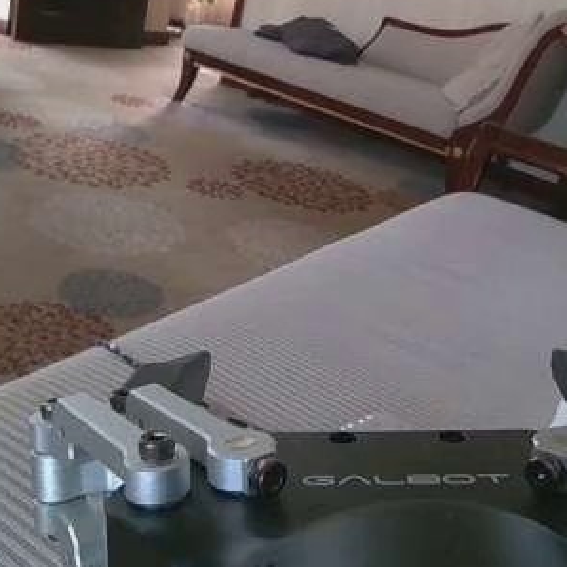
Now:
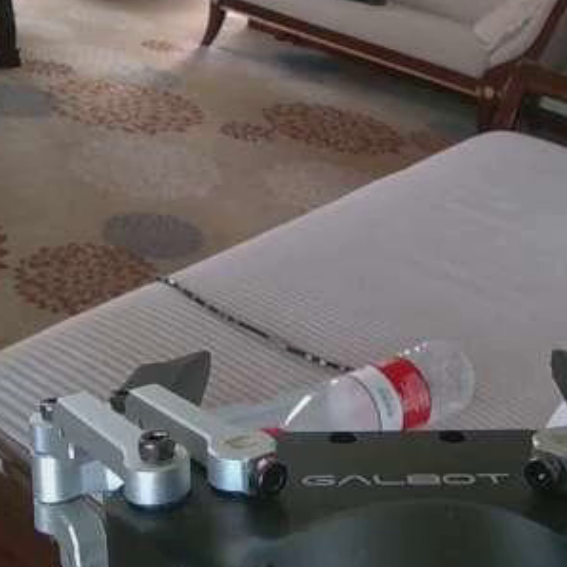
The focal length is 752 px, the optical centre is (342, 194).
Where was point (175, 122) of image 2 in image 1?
[142, 177]
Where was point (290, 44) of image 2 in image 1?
[261, 101]
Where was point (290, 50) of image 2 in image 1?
[261, 107]
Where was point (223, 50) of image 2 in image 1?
[194, 106]
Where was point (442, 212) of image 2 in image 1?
[400, 275]
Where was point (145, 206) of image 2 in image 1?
[105, 263]
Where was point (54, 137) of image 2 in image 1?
[15, 191]
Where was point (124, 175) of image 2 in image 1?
[86, 231]
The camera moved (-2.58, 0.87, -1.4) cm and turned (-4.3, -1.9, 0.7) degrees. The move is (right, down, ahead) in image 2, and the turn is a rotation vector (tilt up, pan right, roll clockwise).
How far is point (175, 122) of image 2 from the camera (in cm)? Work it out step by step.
Match in image 1: (142, 177)
Lens distortion: small
With the camera's turn undone = (142, 177) rotated by (4.3, 1.9, -0.7) degrees = (167, 123)
Disparity in x = 167 − 175 = -8 px, too small to triangulate
Estimated depth ≈ 258.1 cm
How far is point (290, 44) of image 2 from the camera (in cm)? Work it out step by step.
Match in image 1: (261, 101)
Lens distortion: small
With the camera's turn undone = (261, 101) rotated by (4.3, 1.9, -0.7) degrees = (284, 44)
Disparity in x = 284 − 290 = -6 px, too small to triangulate
Estimated depth ≈ 413.4 cm
